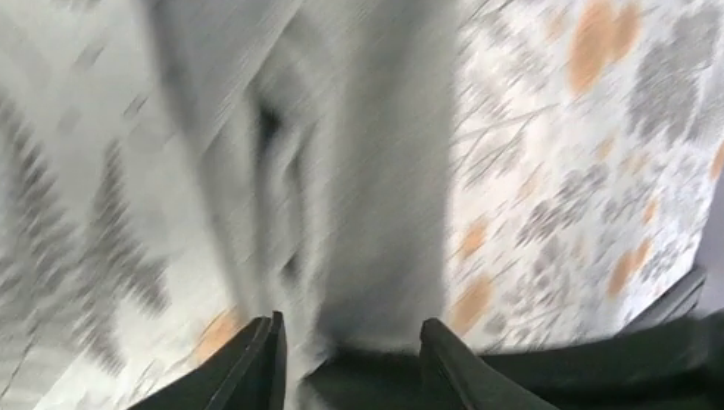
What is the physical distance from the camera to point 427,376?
12.6 cm

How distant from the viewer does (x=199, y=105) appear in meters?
0.16

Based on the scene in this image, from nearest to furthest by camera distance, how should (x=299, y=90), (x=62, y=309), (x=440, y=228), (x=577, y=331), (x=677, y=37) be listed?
(x=62, y=309), (x=299, y=90), (x=440, y=228), (x=677, y=37), (x=577, y=331)

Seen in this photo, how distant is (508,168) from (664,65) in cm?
18.7

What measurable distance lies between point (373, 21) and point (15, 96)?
0.339ft

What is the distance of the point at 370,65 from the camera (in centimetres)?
19.7

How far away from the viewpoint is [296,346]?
0.680ft

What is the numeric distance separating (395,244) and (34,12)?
0.444 feet

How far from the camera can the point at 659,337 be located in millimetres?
173

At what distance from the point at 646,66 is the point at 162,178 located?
0.33 metres

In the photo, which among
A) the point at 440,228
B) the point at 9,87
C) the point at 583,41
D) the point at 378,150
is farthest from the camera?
the point at 583,41

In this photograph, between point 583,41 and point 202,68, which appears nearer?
point 202,68

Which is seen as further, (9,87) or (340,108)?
(340,108)

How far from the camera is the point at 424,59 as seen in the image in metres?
0.21

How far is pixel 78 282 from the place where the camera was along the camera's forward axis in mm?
149

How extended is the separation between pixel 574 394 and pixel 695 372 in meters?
0.03

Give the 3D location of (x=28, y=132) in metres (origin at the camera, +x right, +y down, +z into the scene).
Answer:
(-0.070, -0.015, 0.132)

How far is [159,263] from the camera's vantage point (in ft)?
0.54

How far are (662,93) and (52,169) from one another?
39.9 centimetres

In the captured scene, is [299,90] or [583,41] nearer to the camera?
[299,90]

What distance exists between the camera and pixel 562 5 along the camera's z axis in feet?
0.95

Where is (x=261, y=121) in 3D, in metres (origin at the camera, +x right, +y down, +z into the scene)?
(-0.027, -0.022, 0.171)

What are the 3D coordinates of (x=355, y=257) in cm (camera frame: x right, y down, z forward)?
(-0.2, 1.8, 21.4)
